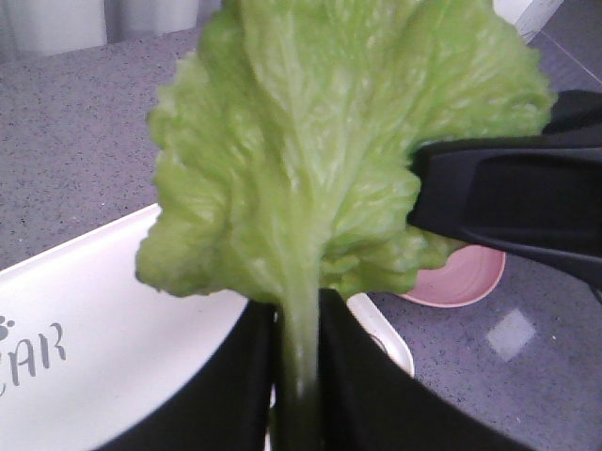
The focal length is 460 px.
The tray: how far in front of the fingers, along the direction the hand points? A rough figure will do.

That'd be 0.18 metres.

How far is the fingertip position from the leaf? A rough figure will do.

Approximately 0.05 metres.

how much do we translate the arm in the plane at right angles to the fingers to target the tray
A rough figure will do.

Move 0.13 metres left and 0.18 metres down.

